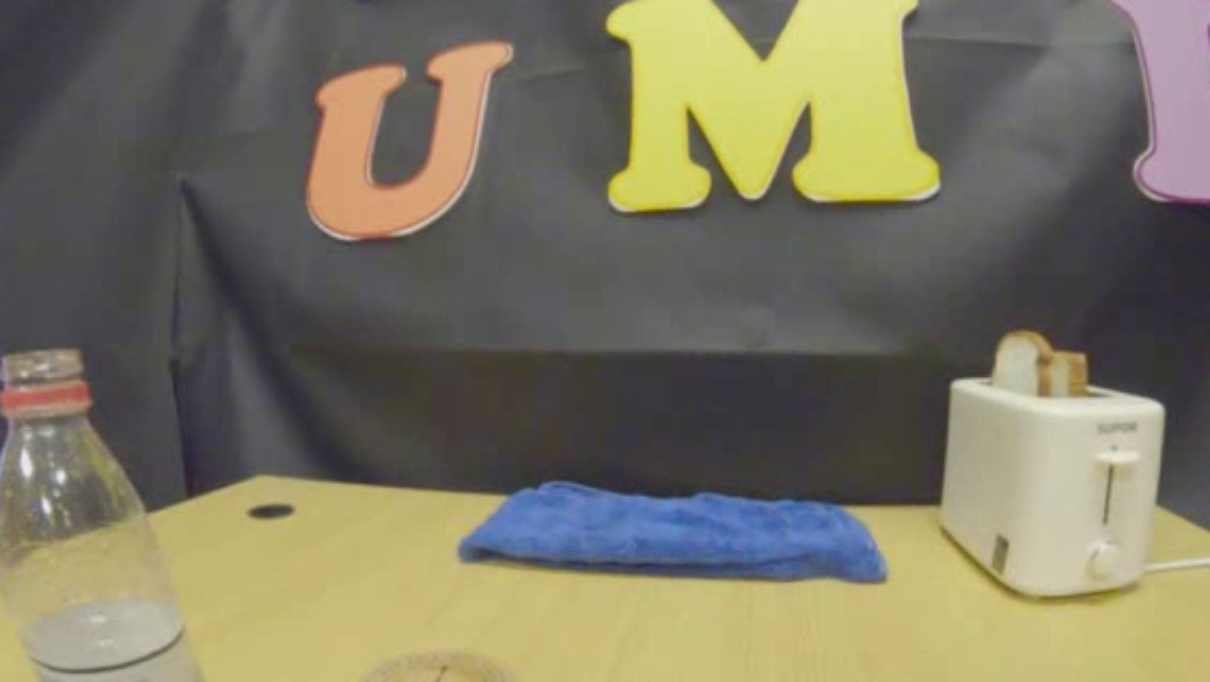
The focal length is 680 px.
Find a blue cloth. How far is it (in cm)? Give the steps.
Location: (715, 538)
Edge pixels: (488, 520), (877, 546)
Apparent span = √((877 - 488)² + (546 - 520)²) = 390 px
True span ≈ 35.9 cm
Depth = focal length × true span / apparent span = 680 × 35.9 / 390 = 62.6 cm
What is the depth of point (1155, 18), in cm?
48.2
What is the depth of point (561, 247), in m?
0.755
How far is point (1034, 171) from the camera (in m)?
0.594
